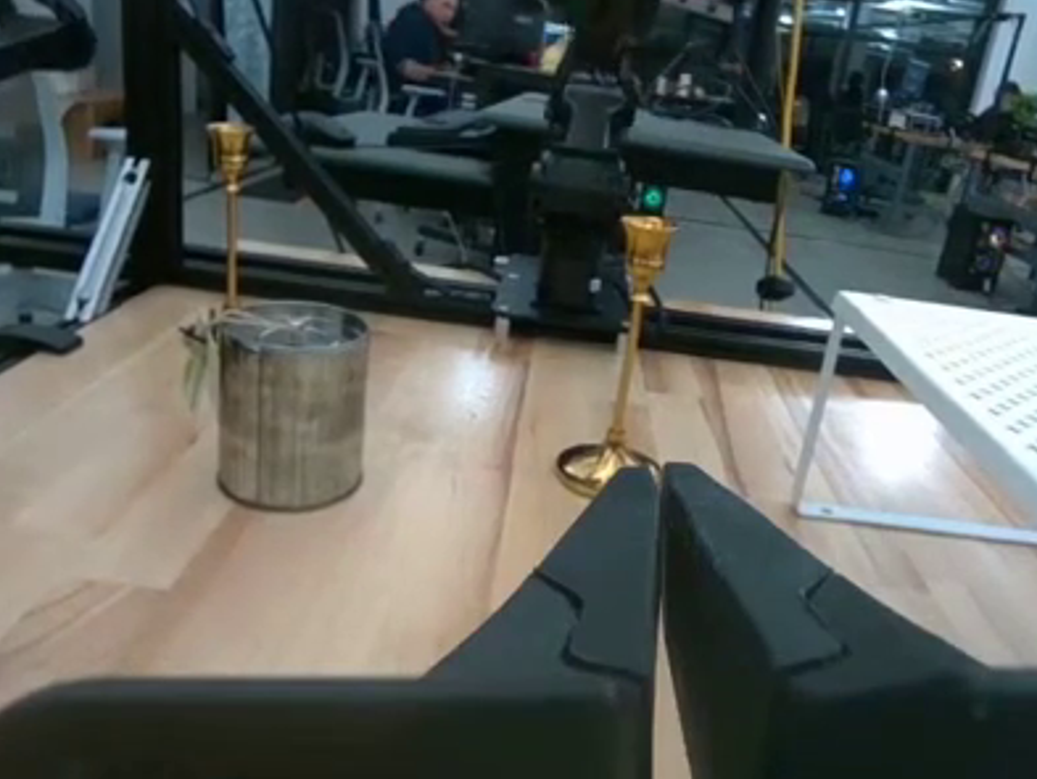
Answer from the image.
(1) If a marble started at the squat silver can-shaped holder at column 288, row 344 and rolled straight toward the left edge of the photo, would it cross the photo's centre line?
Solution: no
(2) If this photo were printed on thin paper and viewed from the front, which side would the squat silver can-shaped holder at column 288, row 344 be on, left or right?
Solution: left
